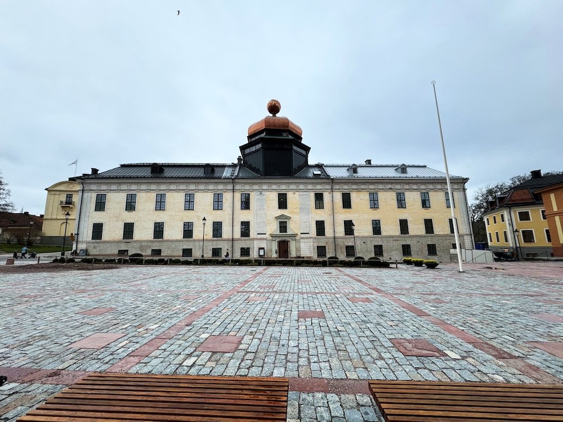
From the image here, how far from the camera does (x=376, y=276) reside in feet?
48.6

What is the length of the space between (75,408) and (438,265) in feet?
96.1

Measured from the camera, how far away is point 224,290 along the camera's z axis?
9719 millimetres

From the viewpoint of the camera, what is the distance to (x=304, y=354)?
12.7ft

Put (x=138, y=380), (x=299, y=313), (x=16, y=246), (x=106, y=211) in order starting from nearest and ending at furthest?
(x=138, y=380), (x=299, y=313), (x=106, y=211), (x=16, y=246)

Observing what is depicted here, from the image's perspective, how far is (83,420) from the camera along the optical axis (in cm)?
188

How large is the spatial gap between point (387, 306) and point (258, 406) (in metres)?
6.04

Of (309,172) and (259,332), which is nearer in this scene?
(259,332)

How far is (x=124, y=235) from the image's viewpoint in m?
29.9

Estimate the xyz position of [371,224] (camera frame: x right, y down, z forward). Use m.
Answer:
(11.78, 1.80, 31.62)

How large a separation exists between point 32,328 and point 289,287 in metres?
7.72

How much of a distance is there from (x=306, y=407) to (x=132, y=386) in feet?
5.90

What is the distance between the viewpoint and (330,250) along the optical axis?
101 feet

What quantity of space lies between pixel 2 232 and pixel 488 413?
71.9 metres

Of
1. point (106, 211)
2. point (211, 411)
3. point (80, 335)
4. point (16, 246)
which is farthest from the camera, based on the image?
point (16, 246)

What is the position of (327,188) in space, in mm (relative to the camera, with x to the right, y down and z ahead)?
(6107, -3035, 32281)

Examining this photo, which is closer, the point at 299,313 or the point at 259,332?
the point at 259,332

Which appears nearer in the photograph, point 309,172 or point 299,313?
point 299,313

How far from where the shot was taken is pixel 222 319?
5.76 m

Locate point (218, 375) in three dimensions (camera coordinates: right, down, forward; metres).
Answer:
(-0.82, 2.16, 3.18)

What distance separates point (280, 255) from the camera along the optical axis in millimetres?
30328

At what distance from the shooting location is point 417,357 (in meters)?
3.76

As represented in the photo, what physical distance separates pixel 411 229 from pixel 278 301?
96.6ft
